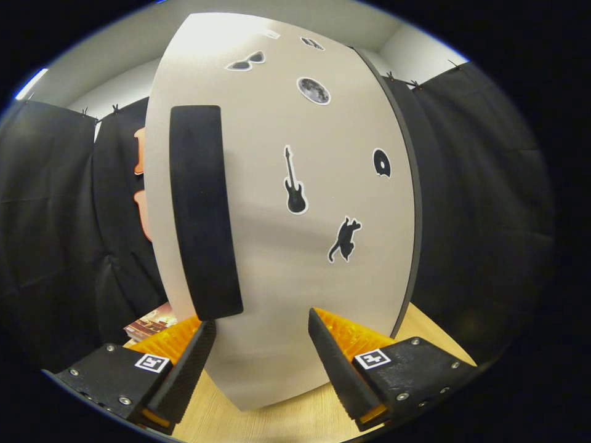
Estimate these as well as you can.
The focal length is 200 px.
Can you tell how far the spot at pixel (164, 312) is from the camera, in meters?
0.500 meters
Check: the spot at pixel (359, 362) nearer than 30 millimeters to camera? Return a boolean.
false
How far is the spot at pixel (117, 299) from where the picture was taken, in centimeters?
62.4 centimeters
